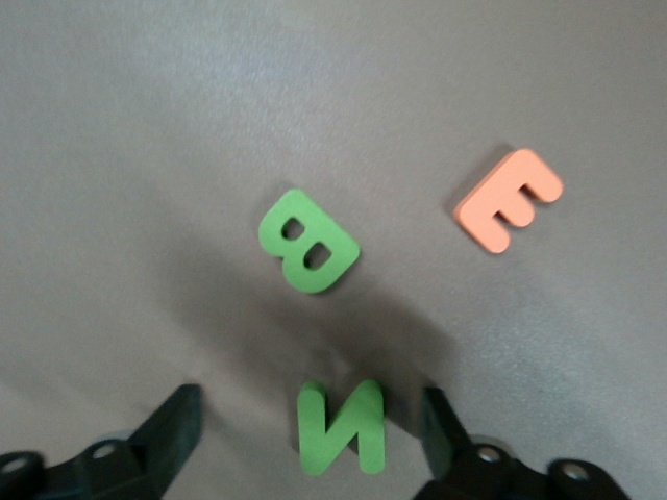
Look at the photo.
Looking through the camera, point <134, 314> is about 5.6 inches away.
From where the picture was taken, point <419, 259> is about 5.5 inches away.
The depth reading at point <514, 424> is 5.8 inches.
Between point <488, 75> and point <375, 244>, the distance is 2.6 inches.
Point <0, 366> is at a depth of 5.7 inches.
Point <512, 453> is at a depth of 5.9 inches.
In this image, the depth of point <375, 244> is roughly 5.5 inches.
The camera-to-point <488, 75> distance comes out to 5.2 inches.
